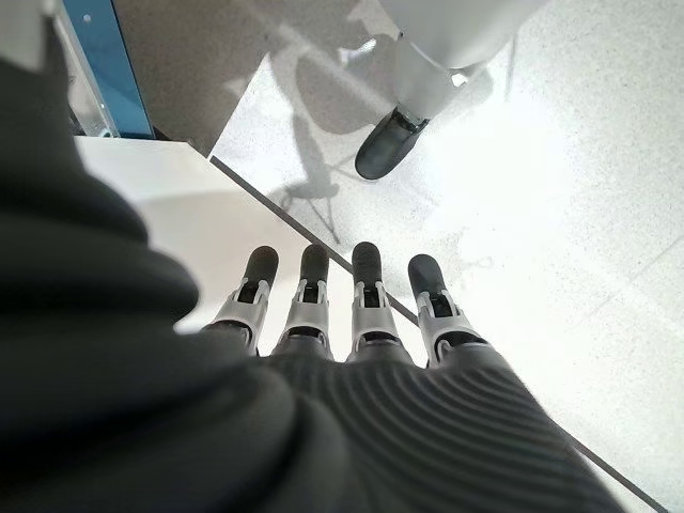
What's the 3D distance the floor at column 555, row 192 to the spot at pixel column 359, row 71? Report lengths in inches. 14.1 inches
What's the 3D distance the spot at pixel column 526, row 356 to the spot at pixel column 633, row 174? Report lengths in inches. 13.0 inches
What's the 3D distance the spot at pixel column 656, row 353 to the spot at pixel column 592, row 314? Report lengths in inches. 4.8 inches
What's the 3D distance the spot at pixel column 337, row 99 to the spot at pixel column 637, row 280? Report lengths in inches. 21.9 inches
